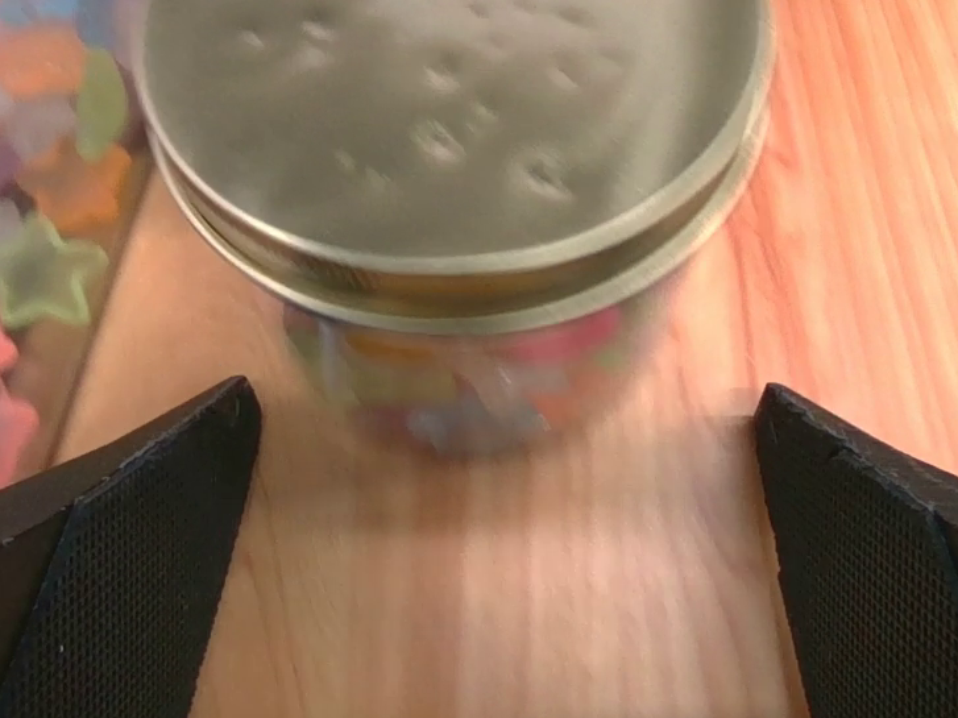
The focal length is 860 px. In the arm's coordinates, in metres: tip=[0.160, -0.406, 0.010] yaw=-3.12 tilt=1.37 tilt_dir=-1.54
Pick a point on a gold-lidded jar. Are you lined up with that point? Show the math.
Gold-lidded jar: at (457, 59)
Spot straight below the gripper: (503, 409)
Error right in the picture: about -0.003 m
Error up in the picture: about 0.023 m
Picture right, in the arm's axes = (cos(yaw), sin(yaw)) = (cos(-3.12), sin(-3.12)) = (-1.000, -0.022)
Picture up, in the arm's axes = (-sin(yaw), cos(yaw)) = (0.022, -1.000)
Move = error right * picture right + error up * picture up = -0.003 * (-1.000, -0.022) + 0.023 * (0.022, -1.000) = (0.004, -0.023) m
Goal = tip + move = (0.160, -0.406) + (0.004, -0.023) = (0.164, -0.429) m
Length of the move = sqrt(0.004^2 + (-0.023)^2) = 0.023 m
Lined up (within 0.02 m)? 0.023 >= 0.02, so no
